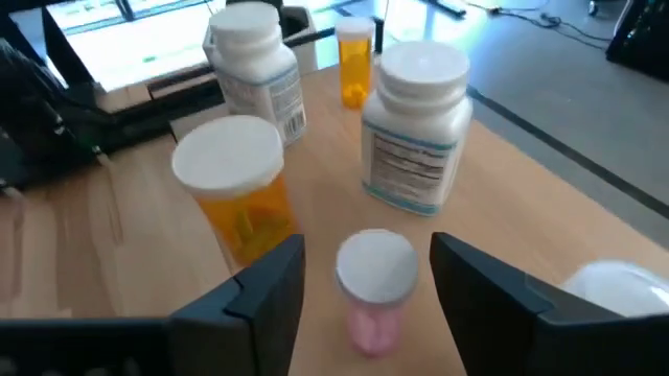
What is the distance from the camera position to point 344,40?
0.225m

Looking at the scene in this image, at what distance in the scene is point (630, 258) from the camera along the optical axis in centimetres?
16.7

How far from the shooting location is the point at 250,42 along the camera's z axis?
0.594ft

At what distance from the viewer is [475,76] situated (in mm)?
2111

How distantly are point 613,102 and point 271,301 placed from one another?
2.424 metres

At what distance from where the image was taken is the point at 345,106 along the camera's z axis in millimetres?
260

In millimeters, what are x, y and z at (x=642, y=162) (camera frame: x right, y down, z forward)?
(1407, -124, 1569)

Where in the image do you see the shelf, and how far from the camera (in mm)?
[502,198], 195 mm

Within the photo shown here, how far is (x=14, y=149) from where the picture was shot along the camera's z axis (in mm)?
434

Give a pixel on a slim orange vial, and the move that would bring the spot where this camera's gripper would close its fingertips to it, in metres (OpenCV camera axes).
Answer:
(355, 63), offset (0.000, -0.107, 0.130)

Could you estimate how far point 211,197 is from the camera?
129mm

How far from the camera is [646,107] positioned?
1.833 metres

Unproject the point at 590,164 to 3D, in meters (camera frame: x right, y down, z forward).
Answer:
(1.165, -0.115, 1.573)

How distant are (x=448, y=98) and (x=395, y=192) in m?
0.063

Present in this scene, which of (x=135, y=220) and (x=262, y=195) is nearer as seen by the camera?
(x=262, y=195)

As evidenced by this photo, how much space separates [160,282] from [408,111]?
307mm

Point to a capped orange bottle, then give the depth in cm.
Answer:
[239,193], 12.9 cm

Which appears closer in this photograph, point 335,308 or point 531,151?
point 335,308

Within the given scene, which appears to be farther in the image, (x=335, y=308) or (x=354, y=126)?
(x=354, y=126)

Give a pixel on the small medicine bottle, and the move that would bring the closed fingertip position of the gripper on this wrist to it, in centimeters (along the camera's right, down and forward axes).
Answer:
(373,287), offset (-0.1, 1.1, -0.8)

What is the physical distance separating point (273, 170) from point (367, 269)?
0.056m
